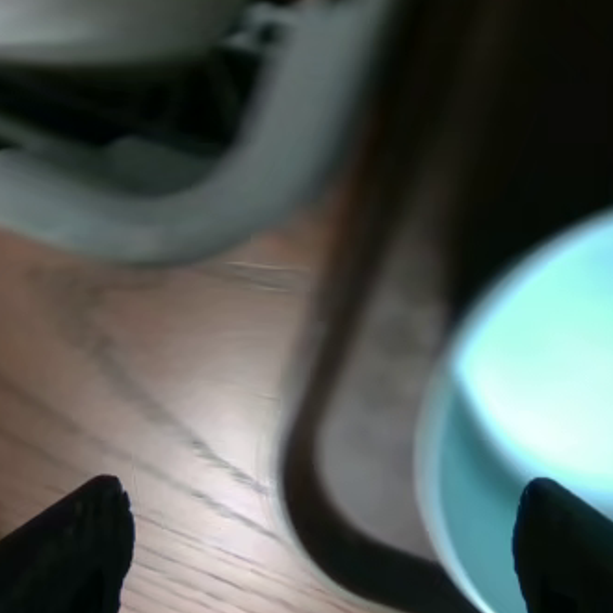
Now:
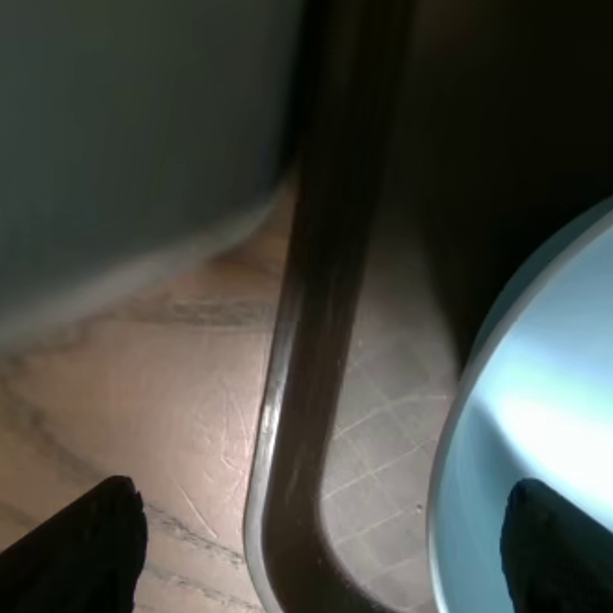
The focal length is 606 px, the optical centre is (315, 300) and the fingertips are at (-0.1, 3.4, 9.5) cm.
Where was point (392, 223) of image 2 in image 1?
[414, 229]
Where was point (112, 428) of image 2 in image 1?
[165, 357]
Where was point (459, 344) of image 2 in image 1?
[446, 328]
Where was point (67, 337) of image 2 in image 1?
[145, 276]
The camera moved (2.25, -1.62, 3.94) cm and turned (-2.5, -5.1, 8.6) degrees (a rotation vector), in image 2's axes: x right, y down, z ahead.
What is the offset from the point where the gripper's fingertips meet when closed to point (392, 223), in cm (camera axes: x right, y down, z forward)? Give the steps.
Match in image 1: (414, 229)
Lens distortion: small
Corrected for the turn = (414, 229) rotated by (2.5, 5.1, -8.6) degrees = (457, 182)
Shift in x = 457 - 392 = 65 px
Pixels from centre = 457 - 315 = 142 px
Depth = (focal length × move right - pixels from centre × move ahead) / shift = (606 × 2.25 - 142 × 3.94) / 65 = (1363.5 - 559.48) / 65 = 804.02 / 65 = 12.4 cm
Right of the camera = (x - centre x) × depth / focal length = (392 - 315) × 12.4 / 606 = 1.6 cm
Down from the camera = (y - centre y) × depth / focal length = (223 - 300) × 12.4 / 606 = -1.6 cm
Offset = (right, down, depth) - fingertips = (1.6, -1.6, 12.4) - (-0.1, 3.4, 9.5) = (1.7, -5.0, 2.9) cm
If I closed now, would that point be between the fingertips? no
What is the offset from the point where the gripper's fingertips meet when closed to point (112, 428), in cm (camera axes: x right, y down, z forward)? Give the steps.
Match in image 1: (165, 357)
Lens distortion: small
Corrected for the turn = (165, 357) rotated by (2.5, 5.1, -8.6) degrees = (229, 347)
Shift in x = 229 - 112 = 117 px
Pixels from centre = 229 - 315 = -86 px
Depth = (focal length × move right - pixels from centre × move ahead) / shift = (606 × 2.25 - (-86) × 3.94) / 117 = (1363.5 - (-338.84)) / 117 = 1702.34 / 117 = 14.5 cm
Right of the camera = (x - centre x) × depth / focal length = (112 - 315) × 14.5 / 606 = -4.9 cm
Down from the camera = (y - centre y) × depth / focal length = (428 - 300) × 14.5 / 606 = 3.1 cm
Offset = (right, down, depth) - fingertips = (-4.9, 3.1, 14.5) - (-0.1, 3.4, 9.5) = (-4.8, -0.3, 5.0) cm
If I closed now, would that point be between the fingertips? no
